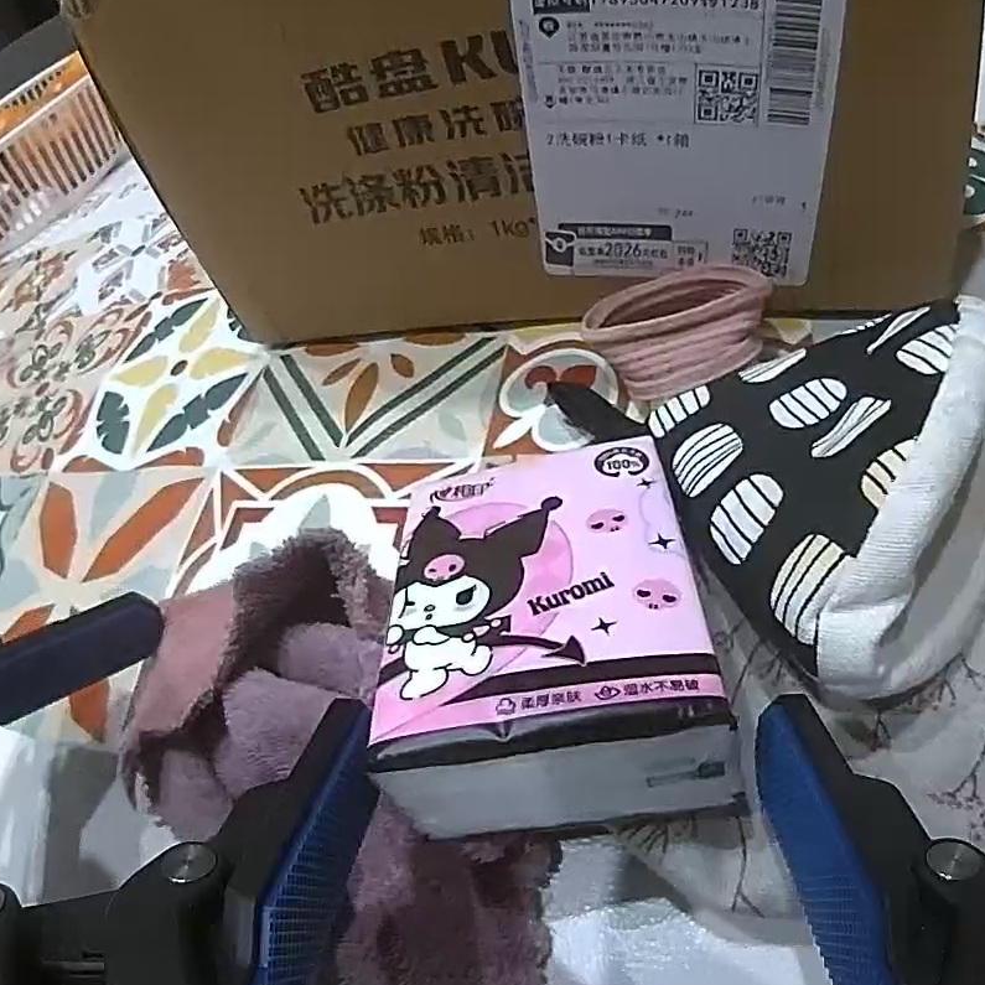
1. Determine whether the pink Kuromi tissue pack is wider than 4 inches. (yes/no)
No
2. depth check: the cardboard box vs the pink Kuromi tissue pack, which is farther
The cardboard box
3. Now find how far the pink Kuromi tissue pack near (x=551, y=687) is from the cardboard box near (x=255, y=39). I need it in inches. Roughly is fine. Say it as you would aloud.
Six inches
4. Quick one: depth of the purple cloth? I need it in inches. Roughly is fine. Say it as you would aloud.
Five inches
